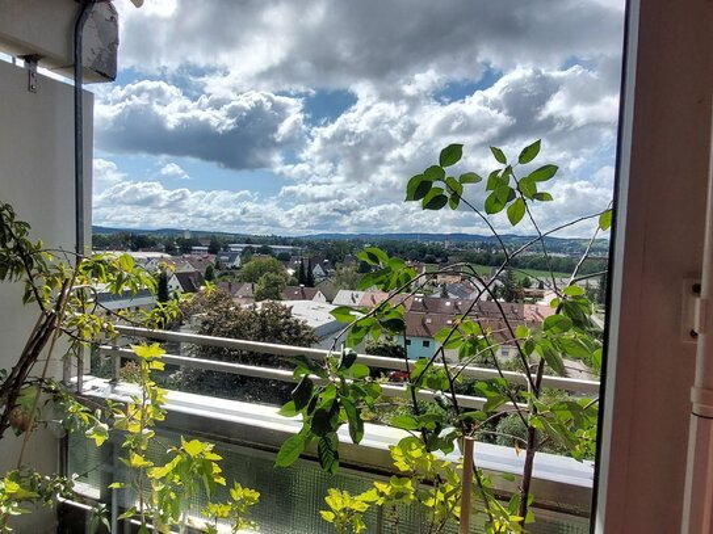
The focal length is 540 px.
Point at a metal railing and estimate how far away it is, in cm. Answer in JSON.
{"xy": [321, 357], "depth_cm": 213.2}
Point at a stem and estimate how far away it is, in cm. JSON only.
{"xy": [529, 449], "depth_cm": 189.6}
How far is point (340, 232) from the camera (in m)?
2.341
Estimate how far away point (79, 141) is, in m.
3.000
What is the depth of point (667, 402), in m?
1.469
